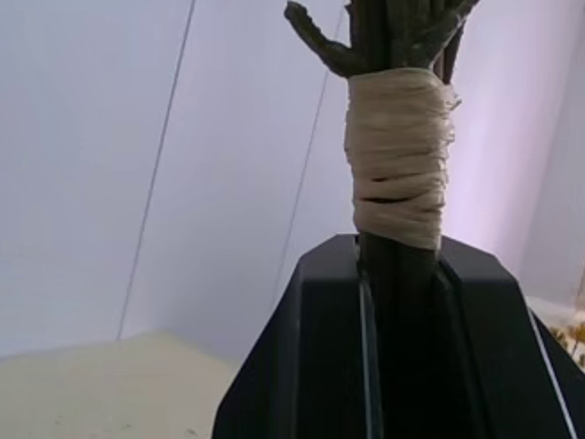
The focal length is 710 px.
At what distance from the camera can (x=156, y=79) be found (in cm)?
80.7

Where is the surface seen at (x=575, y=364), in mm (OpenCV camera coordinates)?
(27, 14, 66)

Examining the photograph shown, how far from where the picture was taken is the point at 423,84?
0.080 metres

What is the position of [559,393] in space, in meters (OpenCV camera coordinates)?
(0.024, 0.016, 0.063)

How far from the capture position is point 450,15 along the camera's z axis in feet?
0.265

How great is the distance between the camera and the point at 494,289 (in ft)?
0.238

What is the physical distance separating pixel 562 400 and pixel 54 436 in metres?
0.606

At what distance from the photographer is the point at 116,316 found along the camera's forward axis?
857mm

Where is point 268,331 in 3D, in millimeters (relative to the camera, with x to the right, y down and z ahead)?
(-2, 11, 72)

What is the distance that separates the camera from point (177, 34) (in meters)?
0.815

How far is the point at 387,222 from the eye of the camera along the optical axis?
81 millimetres

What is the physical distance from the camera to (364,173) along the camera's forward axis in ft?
0.270

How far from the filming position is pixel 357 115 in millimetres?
82
